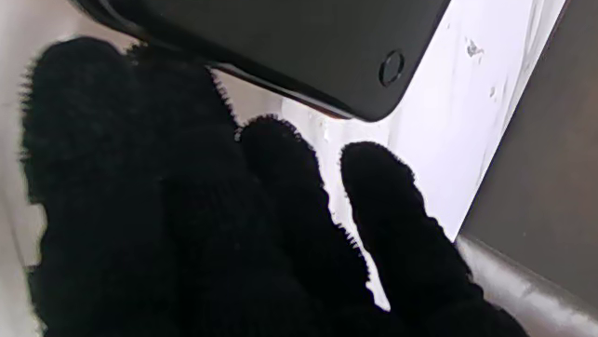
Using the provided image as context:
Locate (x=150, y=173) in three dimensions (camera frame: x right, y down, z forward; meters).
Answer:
(-0.025, 0.001, 0.095)

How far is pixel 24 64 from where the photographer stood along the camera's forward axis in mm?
161

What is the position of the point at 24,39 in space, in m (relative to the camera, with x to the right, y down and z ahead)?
(-0.077, -0.037, 0.158)

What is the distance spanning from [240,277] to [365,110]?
0.091 meters

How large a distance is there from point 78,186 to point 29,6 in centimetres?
9.0

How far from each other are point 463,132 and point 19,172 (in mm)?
287

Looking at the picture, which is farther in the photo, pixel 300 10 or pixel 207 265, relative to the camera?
pixel 300 10

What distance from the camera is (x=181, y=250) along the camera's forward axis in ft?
0.297

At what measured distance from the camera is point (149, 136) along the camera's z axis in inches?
3.90

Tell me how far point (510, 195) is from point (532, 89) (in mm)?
95

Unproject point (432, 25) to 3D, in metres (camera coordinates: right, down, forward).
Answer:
(0.046, -0.049, 0.166)

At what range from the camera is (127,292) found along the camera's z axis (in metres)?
0.084

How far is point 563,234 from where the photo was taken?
0.376 m

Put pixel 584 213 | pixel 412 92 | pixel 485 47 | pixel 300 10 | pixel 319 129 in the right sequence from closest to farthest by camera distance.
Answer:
pixel 300 10, pixel 319 129, pixel 412 92, pixel 485 47, pixel 584 213

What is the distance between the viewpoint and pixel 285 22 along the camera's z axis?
0.419 feet

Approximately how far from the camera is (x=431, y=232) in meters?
0.126

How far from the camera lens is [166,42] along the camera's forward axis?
4.53 inches

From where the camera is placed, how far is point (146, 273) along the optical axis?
0.086 meters

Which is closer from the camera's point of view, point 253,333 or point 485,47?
point 253,333

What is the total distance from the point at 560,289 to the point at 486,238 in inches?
2.86

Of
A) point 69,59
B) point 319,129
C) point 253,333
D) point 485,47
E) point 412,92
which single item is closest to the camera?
point 253,333

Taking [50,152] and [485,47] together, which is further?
[485,47]
